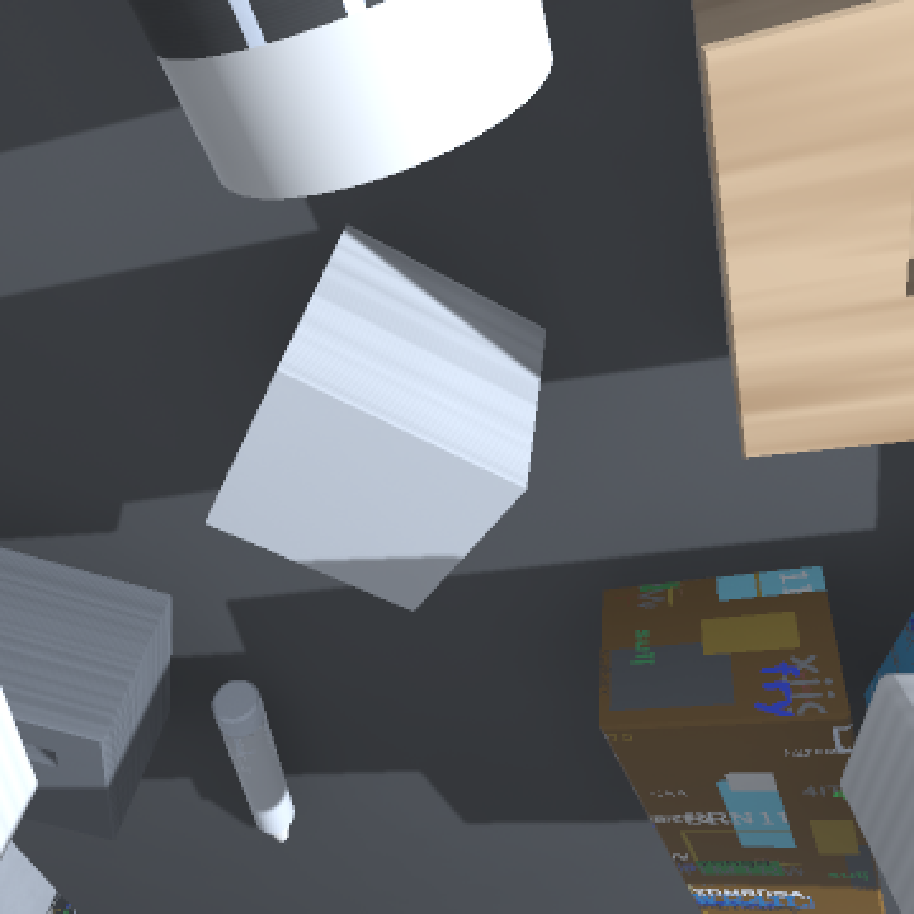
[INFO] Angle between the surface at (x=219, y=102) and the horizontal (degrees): 26
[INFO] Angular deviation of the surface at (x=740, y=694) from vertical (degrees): 0
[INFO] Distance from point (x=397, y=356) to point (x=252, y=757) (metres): 0.184
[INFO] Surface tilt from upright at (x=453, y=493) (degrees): 90
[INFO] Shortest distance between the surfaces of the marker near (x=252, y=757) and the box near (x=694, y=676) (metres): 0.112
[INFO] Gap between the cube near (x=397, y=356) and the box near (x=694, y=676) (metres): 0.052
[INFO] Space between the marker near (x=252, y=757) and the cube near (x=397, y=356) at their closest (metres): 0.120
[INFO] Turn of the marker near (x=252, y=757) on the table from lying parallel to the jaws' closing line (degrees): 90
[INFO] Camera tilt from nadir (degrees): 46
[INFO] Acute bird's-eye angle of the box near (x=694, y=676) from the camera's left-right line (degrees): 68
